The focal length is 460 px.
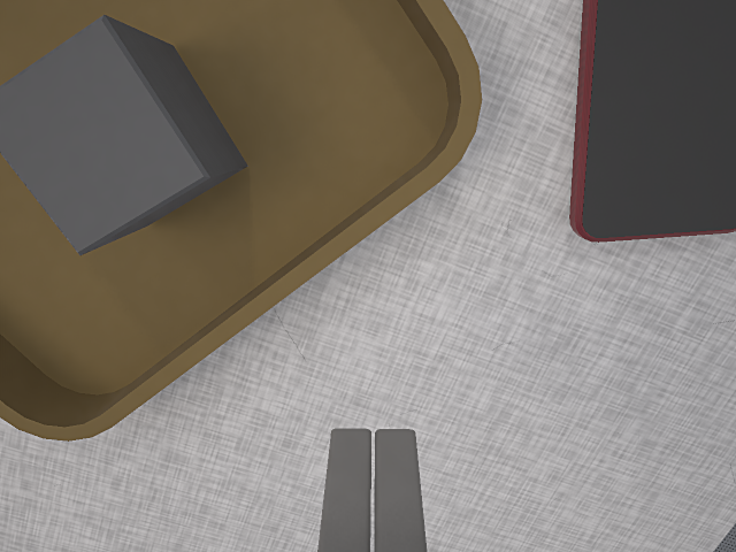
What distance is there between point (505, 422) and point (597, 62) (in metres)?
0.15

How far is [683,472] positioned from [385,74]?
0.22 metres

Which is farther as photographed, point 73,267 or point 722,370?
point 722,370

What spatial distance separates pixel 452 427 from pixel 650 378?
8.9 centimetres

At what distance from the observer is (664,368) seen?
0.20 metres

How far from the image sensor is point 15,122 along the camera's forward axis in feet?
0.40

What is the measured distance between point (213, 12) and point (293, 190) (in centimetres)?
6.4

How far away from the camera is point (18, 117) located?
0.12 meters

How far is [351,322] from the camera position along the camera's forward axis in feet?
0.63

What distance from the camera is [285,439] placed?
8.24 inches

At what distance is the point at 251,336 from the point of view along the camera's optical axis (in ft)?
0.64

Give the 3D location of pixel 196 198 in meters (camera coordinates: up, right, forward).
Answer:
(0.029, -0.065, 0.173)

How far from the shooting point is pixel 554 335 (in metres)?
0.20

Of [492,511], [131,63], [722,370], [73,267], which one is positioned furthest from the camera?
[492,511]

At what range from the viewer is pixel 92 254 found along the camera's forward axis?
17.9 cm

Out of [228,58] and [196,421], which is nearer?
[228,58]

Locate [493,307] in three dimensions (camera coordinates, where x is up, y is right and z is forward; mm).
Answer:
(-13, 52, 191)

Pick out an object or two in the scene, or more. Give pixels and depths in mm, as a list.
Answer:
- block (112, 133): 122 mm
- phone (654, 120): 161 mm
- tray (309, 169): 170 mm
